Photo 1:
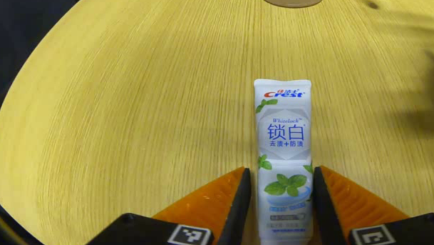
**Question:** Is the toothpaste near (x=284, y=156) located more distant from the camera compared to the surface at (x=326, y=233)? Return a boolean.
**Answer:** True

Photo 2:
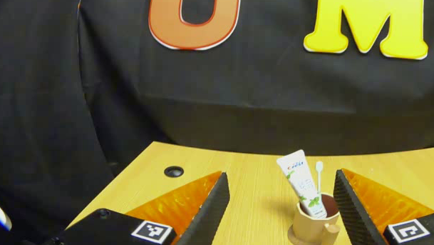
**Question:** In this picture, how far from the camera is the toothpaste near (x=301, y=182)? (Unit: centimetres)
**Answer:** Roughly 31.2 cm.

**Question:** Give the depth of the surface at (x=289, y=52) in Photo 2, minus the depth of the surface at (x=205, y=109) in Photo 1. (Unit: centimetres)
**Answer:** 31.6 cm.

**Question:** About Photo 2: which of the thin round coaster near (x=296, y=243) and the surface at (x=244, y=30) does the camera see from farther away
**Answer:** The surface at (x=244, y=30).

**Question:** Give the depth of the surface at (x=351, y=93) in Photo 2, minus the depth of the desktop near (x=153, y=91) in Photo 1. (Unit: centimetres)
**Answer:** 27.3 cm.

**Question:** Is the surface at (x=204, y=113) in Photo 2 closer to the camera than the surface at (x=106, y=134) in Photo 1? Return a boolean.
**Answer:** False

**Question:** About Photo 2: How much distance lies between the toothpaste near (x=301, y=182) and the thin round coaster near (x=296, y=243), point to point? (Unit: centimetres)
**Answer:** Roughly 14.4 cm.

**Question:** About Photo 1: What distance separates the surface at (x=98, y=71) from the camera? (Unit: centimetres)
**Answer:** Roughly 23.0 cm.

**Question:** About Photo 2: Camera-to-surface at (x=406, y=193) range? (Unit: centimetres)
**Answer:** Roughly 35.6 cm.

